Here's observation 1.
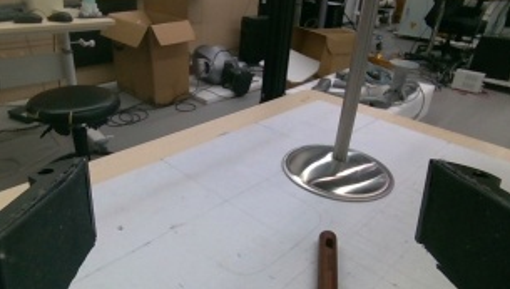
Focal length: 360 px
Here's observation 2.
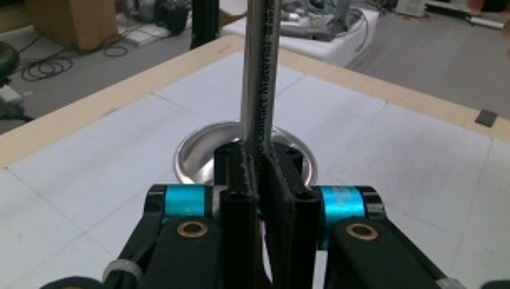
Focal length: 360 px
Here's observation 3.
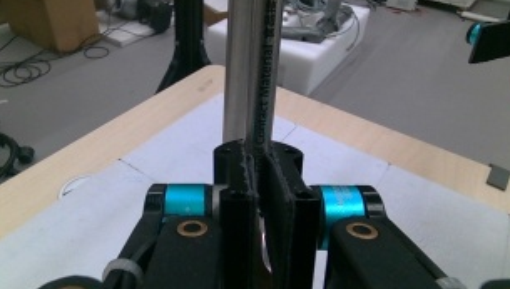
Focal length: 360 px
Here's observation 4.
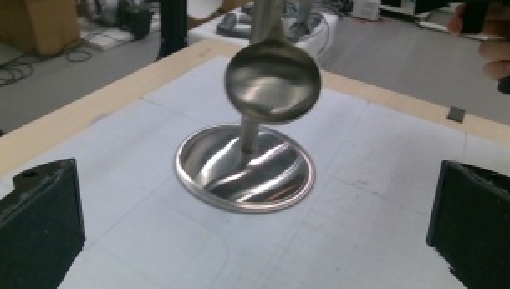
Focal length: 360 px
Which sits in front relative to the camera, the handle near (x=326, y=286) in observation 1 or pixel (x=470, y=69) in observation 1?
The handle near (x=326, y=286) in observation 1.
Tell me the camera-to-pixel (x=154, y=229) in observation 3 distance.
75mm.
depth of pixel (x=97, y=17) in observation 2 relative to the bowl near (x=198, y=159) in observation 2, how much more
1696mm.
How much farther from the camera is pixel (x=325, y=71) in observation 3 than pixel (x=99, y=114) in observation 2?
1478mm.
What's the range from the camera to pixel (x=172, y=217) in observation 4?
313mm.
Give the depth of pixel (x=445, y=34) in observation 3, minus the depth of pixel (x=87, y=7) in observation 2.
706mm.
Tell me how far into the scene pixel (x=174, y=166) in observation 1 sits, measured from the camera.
489mm.
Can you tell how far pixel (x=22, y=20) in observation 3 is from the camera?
1985mm.
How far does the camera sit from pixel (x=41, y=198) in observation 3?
366mm.
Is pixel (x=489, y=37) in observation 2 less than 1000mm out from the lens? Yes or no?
No.
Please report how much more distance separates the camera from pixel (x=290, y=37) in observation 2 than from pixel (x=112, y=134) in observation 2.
1533mm.
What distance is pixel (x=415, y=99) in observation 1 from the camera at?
2239mm.
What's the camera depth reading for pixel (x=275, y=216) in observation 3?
89mm.
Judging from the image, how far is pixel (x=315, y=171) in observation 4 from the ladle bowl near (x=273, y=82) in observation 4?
137mm.
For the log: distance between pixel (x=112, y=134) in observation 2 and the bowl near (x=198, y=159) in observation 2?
110mm.
